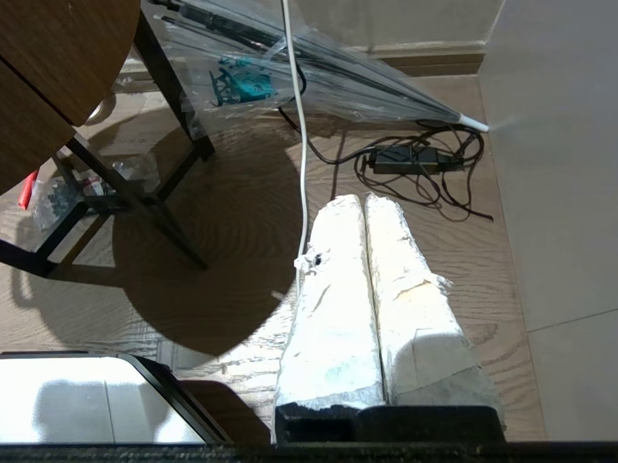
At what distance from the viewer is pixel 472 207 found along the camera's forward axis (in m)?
0.718

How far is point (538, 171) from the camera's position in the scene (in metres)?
0.576

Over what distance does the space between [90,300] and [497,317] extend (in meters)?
0.719

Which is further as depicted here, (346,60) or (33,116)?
(346,60)

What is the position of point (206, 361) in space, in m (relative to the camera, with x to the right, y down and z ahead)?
(-0.178, 0.224, 0.722)

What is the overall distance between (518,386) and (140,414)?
1.705 feet

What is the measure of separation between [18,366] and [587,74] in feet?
2.349

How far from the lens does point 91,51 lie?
0.294m

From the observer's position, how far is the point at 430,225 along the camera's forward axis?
718 millimetres

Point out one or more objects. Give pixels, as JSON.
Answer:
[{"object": "white cable", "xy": [304, 143]}]

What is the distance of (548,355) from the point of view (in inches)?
22.47

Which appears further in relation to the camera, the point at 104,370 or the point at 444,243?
the point at 444,243

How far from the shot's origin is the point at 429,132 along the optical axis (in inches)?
30.95

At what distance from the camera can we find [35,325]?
0.770 meters

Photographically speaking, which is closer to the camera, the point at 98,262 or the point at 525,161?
the point at 525,161

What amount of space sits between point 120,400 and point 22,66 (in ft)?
1.128

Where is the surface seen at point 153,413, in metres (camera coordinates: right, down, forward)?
(-0.165, 0.193, 0.443)

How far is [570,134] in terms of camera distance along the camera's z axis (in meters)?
0.494
